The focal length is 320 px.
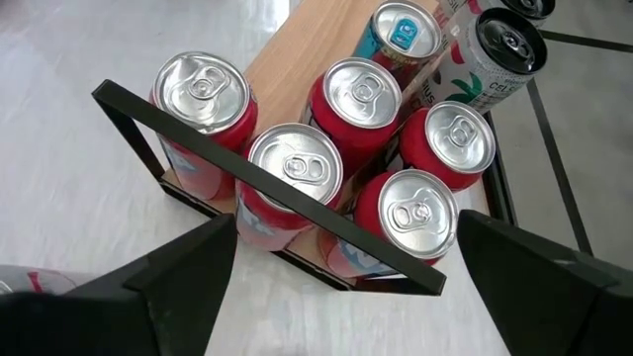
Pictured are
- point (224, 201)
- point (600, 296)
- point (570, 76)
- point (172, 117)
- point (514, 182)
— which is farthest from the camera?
point (570, 76)

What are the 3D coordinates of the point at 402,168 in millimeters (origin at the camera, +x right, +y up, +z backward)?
(63, 7, -231)

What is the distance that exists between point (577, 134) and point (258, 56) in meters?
1.97

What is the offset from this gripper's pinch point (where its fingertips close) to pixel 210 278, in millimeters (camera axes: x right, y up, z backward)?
(-38, -8, 26)

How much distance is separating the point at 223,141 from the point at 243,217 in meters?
0.05

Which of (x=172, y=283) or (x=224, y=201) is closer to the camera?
(x=172, y=283)

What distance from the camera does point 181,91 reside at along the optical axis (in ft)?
0.58

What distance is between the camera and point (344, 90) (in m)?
0.21

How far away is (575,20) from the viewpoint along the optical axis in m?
2.08

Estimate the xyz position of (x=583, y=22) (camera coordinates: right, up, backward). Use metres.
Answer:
(1.770, 1.027, -2.095)

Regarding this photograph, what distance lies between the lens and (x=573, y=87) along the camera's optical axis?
1.82 meters

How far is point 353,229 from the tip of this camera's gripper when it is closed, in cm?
5.9

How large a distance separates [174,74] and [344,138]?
0.351 ft

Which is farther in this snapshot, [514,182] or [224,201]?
[514,182]

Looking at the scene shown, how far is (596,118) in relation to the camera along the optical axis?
5.787ft

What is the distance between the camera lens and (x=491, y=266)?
91 mm

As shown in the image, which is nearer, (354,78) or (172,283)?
(172,283)

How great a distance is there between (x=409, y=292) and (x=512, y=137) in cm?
167.0

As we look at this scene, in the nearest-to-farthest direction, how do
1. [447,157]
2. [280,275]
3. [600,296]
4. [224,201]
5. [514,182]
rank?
[600,296] → [447,157] → [224,201] → [280,275] → [514,182]

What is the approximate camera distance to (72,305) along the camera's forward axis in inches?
1.62

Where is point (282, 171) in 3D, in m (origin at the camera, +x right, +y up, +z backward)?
(-0.018, 0.004, -0.179)

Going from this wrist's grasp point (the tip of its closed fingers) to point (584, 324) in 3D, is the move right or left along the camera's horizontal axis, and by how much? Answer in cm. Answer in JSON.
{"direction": "right", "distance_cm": 4.4}

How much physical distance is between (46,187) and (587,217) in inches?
76.79

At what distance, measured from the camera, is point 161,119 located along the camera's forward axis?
0.528 ft

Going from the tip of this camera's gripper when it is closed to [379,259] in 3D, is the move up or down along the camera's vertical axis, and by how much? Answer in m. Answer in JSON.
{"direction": "down", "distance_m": 0.025}

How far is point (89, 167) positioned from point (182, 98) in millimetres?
199

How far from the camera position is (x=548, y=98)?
68.40 inches
